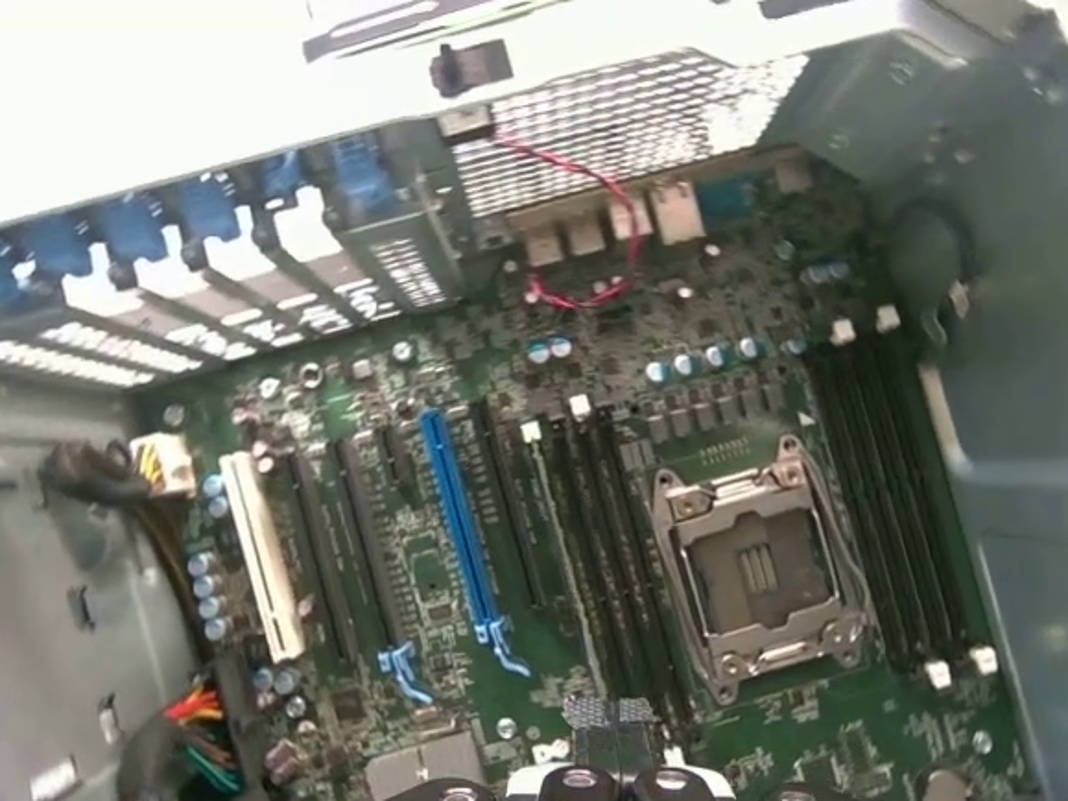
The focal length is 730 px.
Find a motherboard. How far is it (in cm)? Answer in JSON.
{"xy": [484, 515], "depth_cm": 30.9}
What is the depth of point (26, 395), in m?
0.24
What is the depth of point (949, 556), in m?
0.31
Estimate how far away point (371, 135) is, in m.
0.19
